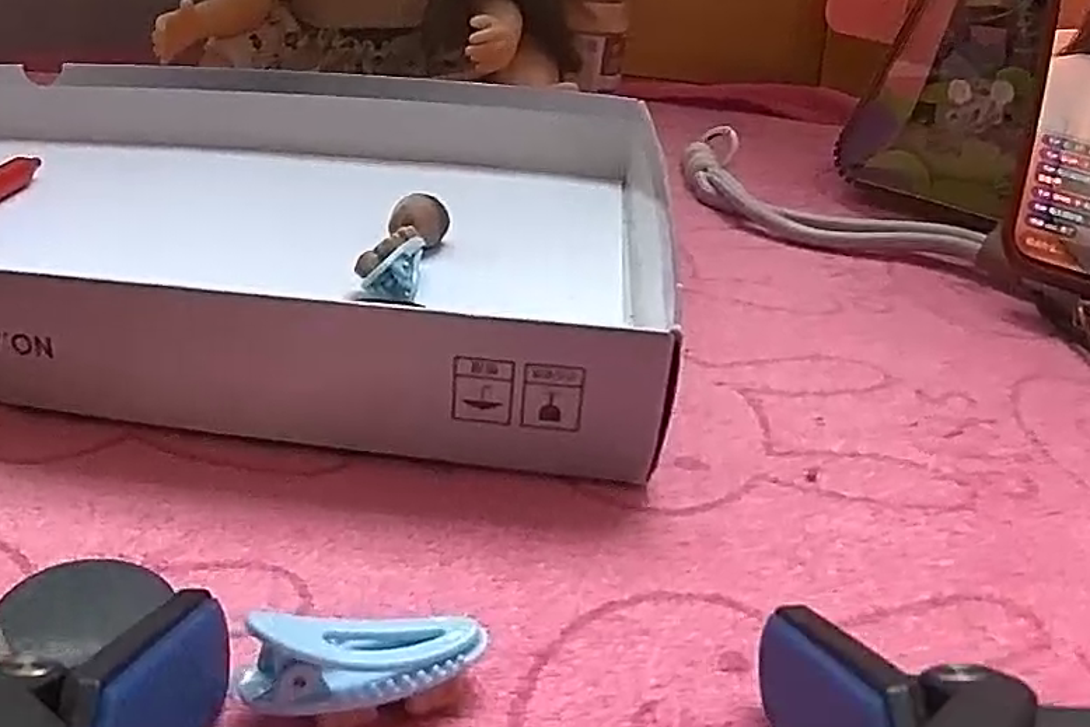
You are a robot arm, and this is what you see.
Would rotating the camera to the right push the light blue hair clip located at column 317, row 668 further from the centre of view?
yes
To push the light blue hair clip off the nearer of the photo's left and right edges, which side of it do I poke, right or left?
right
